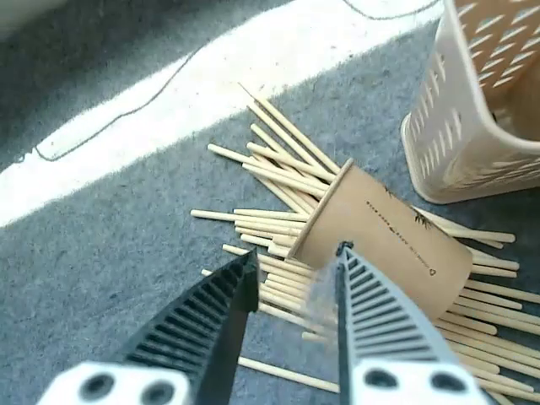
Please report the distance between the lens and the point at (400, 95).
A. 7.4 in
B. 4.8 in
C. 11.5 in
C
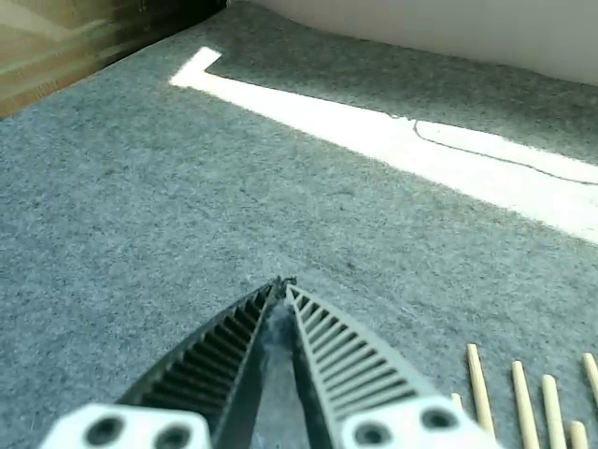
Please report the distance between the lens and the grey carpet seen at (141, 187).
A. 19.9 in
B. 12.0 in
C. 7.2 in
B
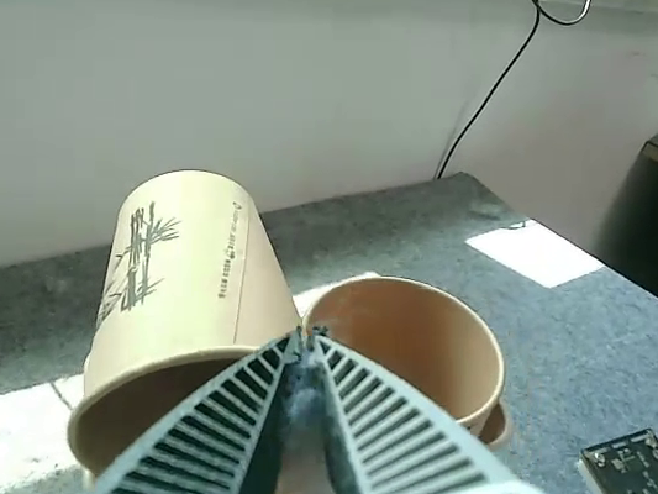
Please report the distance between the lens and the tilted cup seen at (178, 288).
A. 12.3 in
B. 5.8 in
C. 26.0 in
B
